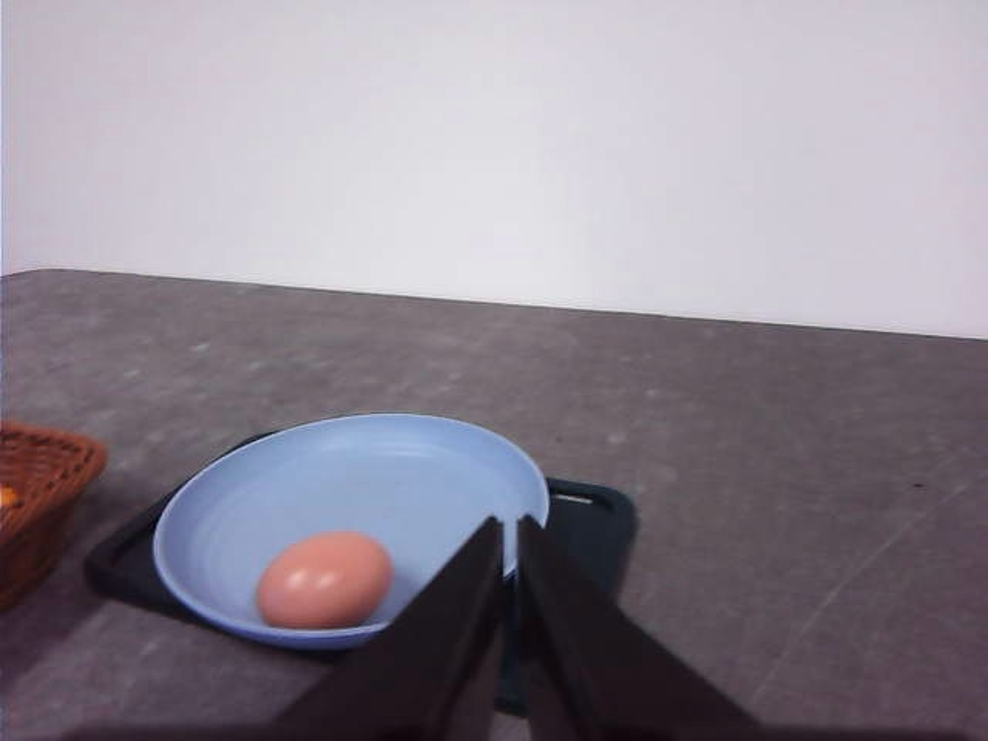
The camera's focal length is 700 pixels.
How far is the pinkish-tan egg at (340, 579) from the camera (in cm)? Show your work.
Physical size ≈ 5.6 cm
Opposite edges: (260, 579), (391, 579)
Apparent size = 391 - 260 = 131 px
Distance = focal length * physical size / apparent size = 700 * 5.6 / 131 = 29.9 cm
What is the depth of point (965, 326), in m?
0.67
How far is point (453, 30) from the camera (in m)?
0.69
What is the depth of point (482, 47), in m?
0.69
